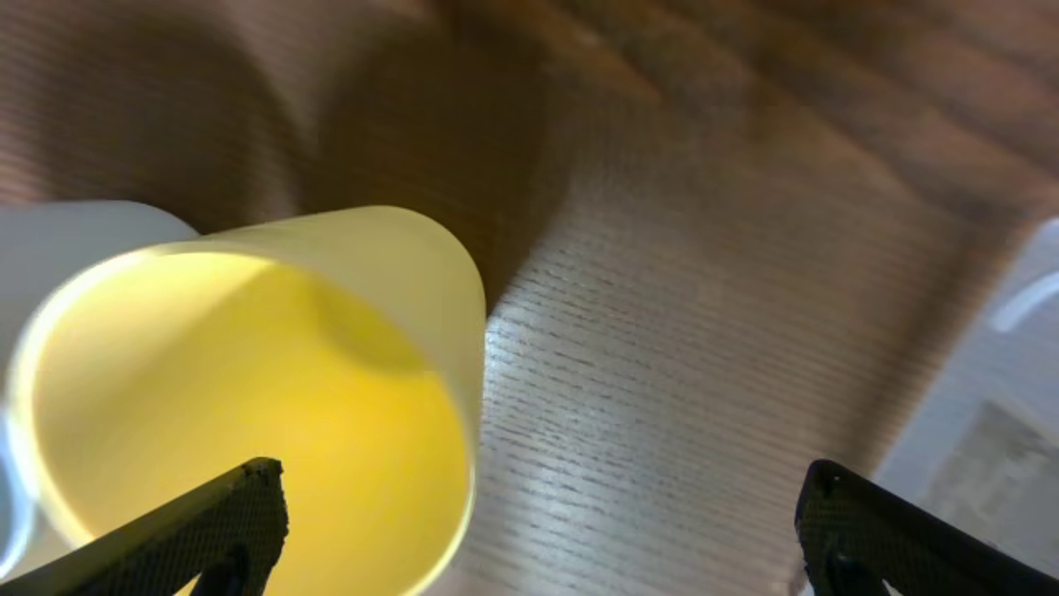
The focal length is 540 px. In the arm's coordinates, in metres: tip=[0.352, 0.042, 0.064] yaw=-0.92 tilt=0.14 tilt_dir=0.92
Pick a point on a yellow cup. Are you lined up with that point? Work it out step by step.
Yellow cup: pixel (250, 416)
Where the gripper would land: (541, 329)
Offset right in the image ≈ -0.069 m
Offset up in the image ≈ -0.006 m
Image right, in the arm's axes = (cos(yaw), sin(yaw)) = (cos(-0.92), sin(-0.92)) = (0.606, -0.796)
Image up, in the arm's axes = (-sin(yaw), cos(yaw)) = (0.796, 0.606)
Move = offset right · image right + offset up · image up = -0.069 · (0.606, -0.796) + (-0.006) · (0.796, 0.606) = (-0.047, 0.051) m
Target = tip + move = (0.352, 0.042) + (-0.047, 0.051) = (0.305, 0.093) m
Distance to move = √((-0.047)² + 0.051²) = 0.069 m
Lined up (within 0.02 m)? 0.069 ≥ 0.02, so no
